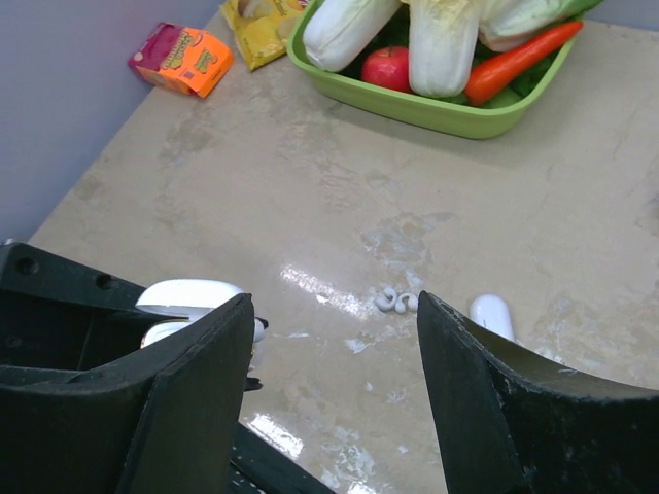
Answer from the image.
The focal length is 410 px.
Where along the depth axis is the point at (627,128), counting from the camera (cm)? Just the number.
49.4
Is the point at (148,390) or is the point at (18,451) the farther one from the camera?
point at (148,390)
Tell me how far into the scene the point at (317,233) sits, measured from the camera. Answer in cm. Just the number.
53.1
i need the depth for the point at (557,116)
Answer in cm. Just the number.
52.1
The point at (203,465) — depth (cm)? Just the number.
9.3
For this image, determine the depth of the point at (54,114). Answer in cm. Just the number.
63.3
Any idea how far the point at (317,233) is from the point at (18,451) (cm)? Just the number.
48.9
